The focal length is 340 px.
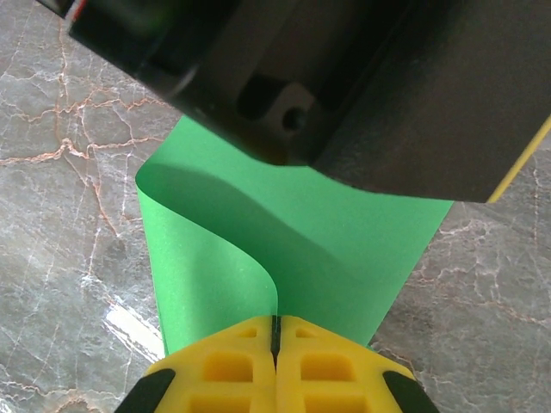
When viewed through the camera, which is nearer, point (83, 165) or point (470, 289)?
point (470, 289)

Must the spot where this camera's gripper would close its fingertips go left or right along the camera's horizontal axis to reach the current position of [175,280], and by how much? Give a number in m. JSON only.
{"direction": "left", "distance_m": 0.035}

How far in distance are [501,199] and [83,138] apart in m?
0.149

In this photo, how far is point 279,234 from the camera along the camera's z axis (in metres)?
0.112

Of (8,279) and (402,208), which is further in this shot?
(8,279)

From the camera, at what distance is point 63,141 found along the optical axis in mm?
133

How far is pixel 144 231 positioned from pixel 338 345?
0.082 meters

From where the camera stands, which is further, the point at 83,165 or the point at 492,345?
the point at 83,165

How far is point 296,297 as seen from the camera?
10.9cm

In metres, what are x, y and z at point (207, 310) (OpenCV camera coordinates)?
(-0.023, 0.034, 0.109)

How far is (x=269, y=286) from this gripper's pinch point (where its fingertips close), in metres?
0.016

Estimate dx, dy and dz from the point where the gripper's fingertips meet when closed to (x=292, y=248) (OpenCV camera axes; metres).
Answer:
(0.004, -0.021, 0.017)

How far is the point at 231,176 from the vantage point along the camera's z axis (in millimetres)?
118

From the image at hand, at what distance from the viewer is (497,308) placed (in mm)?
98

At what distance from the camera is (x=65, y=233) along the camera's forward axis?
12.8 cm

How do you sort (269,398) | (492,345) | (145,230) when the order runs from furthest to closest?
(145,230)
(492,345)
(269,398)

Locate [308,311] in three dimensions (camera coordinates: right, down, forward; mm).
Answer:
(9, 35, 108)

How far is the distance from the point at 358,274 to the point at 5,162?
14.7cm

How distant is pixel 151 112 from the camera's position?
0.127 meters

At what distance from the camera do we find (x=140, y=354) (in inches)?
4.61

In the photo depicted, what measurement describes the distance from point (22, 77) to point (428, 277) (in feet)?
0.575

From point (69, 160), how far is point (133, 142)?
0.093 feet

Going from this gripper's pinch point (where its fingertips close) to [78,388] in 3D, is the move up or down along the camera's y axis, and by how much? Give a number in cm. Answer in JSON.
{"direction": "down", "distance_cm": 3.2}

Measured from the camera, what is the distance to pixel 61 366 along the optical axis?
122mm

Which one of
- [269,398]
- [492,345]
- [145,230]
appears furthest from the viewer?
[145,230]

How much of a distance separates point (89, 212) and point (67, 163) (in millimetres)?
23

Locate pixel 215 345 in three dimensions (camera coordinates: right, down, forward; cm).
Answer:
(-1.4, 3.0, 7.2)
